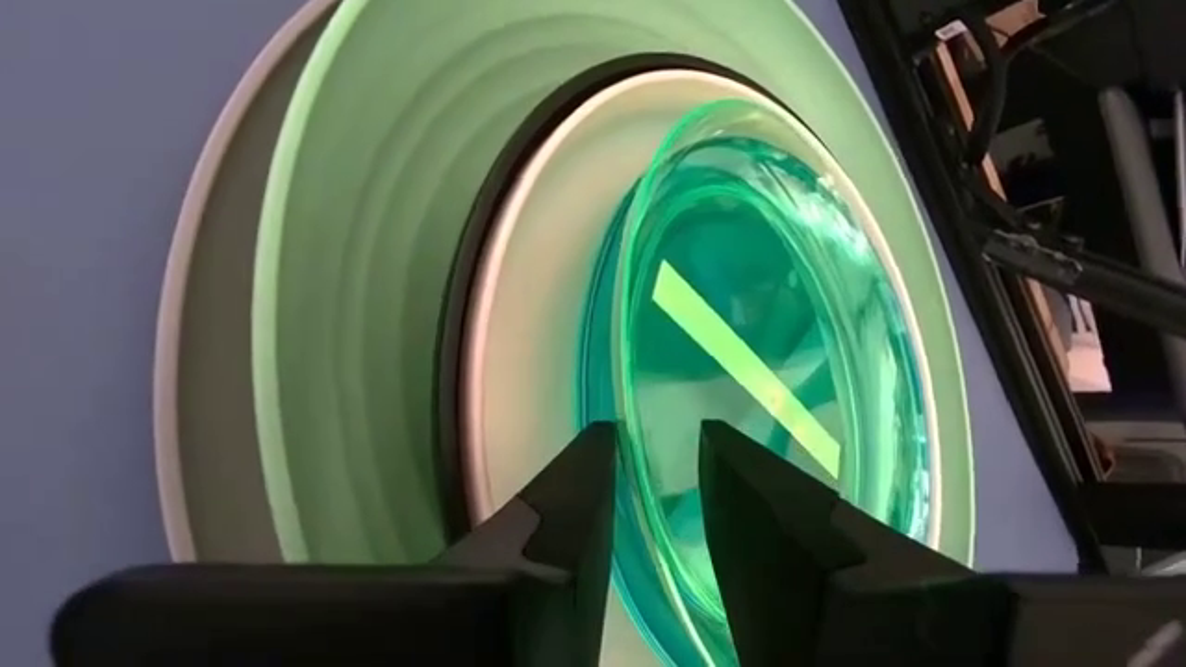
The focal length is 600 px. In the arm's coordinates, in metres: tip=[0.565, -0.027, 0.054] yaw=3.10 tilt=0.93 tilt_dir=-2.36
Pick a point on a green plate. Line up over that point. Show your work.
Green plate: at (430, 73)
Going straight down, the gripper lands at: (504, 460)
Error right in the image ≈ -0.035 m
Error up in the image ≈ 0.082 m
Image right, in the arm's axes = (cos(yaw), sin(yaw)) = (cos(3.10), sin(3.10)) = (-0.999, 0.042)
Image up, in the arm's axes = (-sin(yaw), cos(yaw)) = (-0.042, -0.999)
Move = error right × image right + error up × image up = -0.035 × (-0.999, 0.042) + 0.082 × (-0.042, -0.999) = (0.032, -0.083) m
New position = tip + move = (0.565, -0.027) + (0.032, -0.083) = (0.597, -0.110) m
Length of the move = √(0.032² + (-0.083)²) = 0.089 m
Lined up before moving (within 0.02 m)? 0.089 ≥ 0.02, so no
